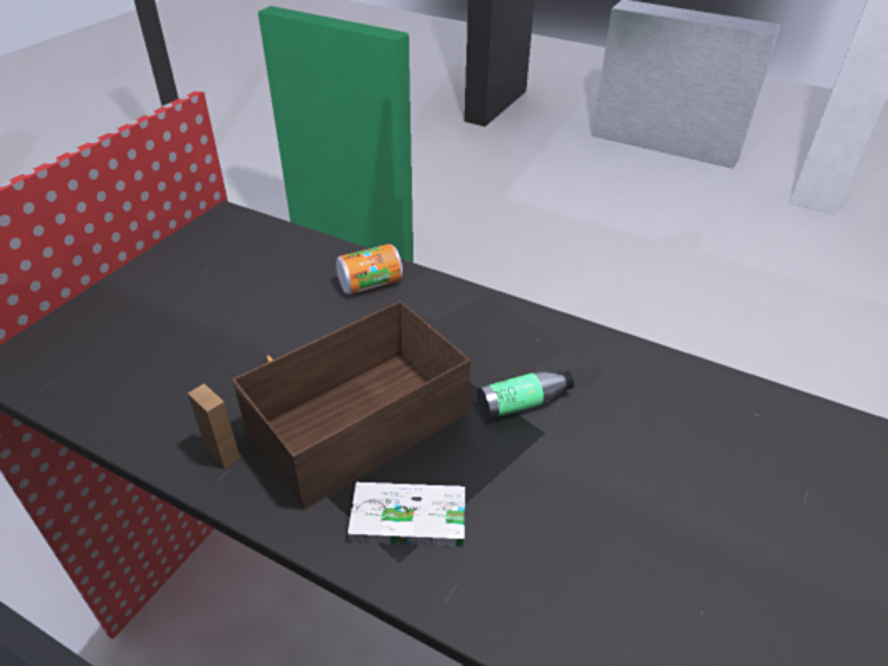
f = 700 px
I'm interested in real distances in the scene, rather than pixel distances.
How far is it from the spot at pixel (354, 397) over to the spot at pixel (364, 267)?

Approximately 28cm.

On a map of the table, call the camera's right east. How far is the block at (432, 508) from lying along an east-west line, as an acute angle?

Approximately 2 degrees.

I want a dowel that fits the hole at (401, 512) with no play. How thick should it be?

Approximately 2cm.

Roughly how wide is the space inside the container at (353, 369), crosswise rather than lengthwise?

Approximately 17cm.

